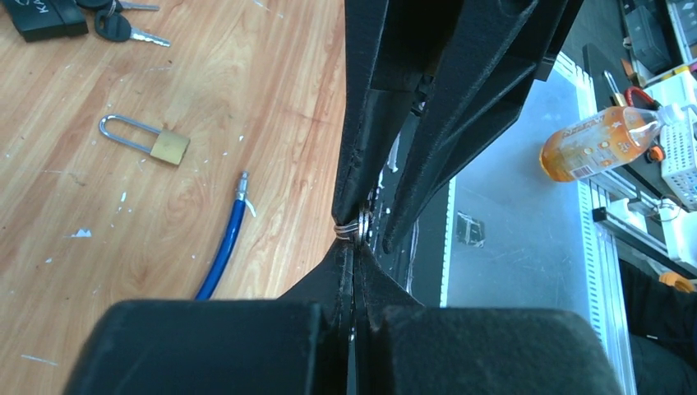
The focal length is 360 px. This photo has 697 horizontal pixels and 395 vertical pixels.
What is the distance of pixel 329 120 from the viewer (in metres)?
0.448

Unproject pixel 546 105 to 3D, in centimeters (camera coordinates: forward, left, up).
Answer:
(75.5, -41.0, 20.4)

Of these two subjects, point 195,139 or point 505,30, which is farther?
point 195,139

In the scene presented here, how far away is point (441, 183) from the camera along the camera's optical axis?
0.128m

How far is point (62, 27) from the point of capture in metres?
0.306

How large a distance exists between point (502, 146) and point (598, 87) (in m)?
0.576

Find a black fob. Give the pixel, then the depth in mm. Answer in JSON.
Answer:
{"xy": [45, 18], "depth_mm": 296}

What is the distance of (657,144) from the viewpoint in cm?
107.0

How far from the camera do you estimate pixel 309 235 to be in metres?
0.389

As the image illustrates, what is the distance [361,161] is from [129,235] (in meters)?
0.274

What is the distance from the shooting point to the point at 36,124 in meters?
0.291

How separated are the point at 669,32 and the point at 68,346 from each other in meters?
5.377

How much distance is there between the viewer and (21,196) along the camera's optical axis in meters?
0.273

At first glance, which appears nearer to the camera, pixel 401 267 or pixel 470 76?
pixel 470 76

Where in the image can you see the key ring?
(359, 228)

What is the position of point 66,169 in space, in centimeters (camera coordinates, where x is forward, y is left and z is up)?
(29.3, 24.0, 2.7)

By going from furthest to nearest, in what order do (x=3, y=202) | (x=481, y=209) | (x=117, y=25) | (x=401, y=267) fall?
(x=481, y=209) > (x=401, y=267) > (x=117, y=25) > (x=3, y=202)

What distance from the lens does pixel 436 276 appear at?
460mm

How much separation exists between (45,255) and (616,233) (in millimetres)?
912
